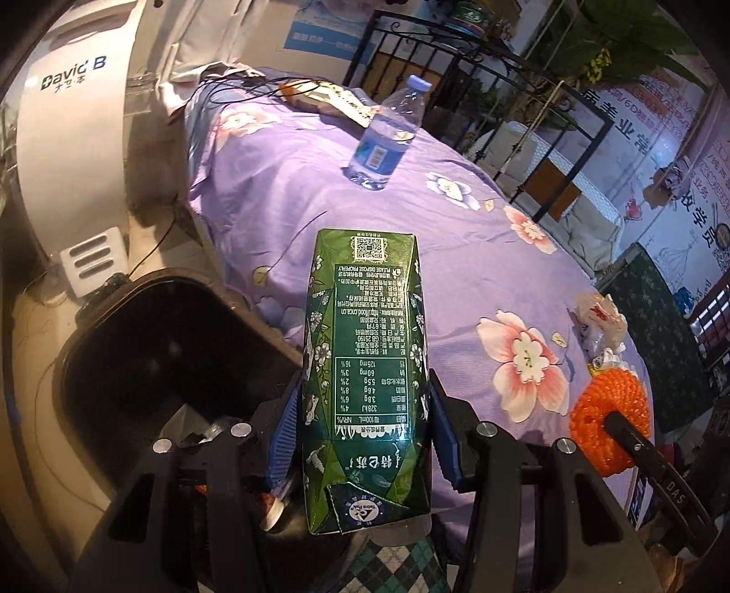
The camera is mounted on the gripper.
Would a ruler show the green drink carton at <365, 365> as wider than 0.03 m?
yes

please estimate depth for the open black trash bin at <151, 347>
The camera is 25.5 cm from the open black trash bin at <151, 347>.

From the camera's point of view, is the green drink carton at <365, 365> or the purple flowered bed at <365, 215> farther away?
It would be the purple flowered bed.

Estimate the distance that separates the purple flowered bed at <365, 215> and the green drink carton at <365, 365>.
Estimated: 26.3 cm.

